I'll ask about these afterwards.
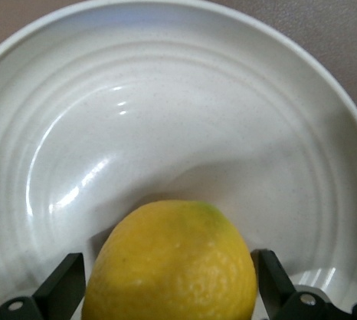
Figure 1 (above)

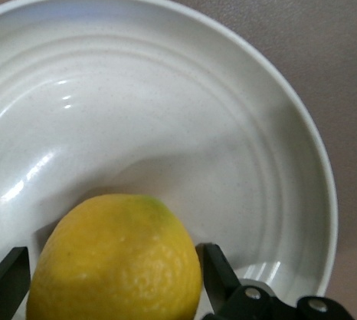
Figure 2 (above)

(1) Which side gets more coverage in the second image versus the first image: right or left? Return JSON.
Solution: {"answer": "right"}
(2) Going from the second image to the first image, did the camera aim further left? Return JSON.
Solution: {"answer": "yes"}
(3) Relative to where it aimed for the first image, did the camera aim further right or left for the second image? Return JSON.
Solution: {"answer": "right"}
